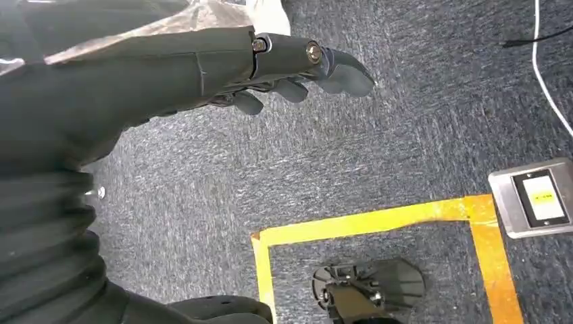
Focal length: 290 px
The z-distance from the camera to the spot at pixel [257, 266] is 73 centimeters.
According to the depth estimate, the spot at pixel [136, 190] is 99 centimeters from the camera.
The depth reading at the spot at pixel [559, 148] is 47 centimeters.
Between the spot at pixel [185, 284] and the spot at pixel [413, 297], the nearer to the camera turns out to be the spot at pixel [413, 297].
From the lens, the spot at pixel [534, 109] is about 50 centimeters away.
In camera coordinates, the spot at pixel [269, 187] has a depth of 73 centimeters.
